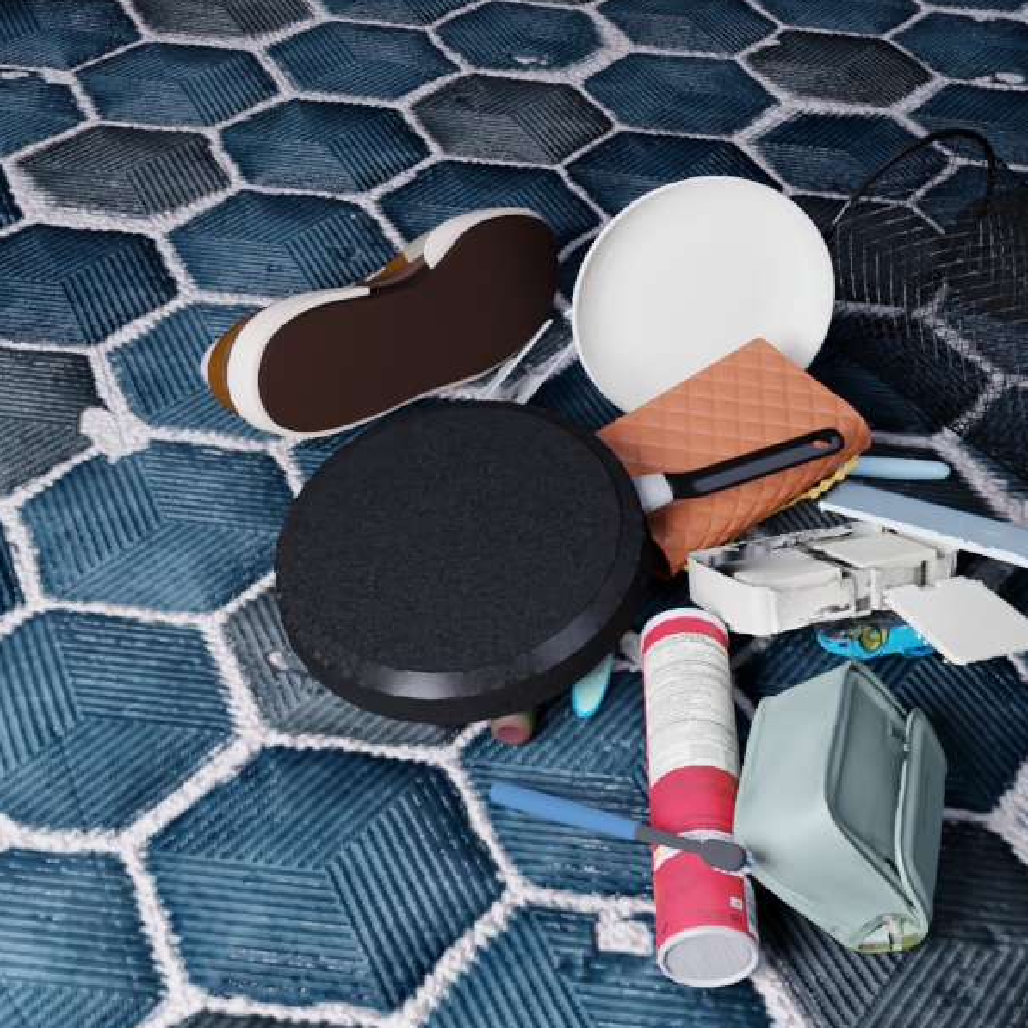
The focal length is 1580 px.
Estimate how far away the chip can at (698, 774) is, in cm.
84.6
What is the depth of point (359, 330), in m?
1.07
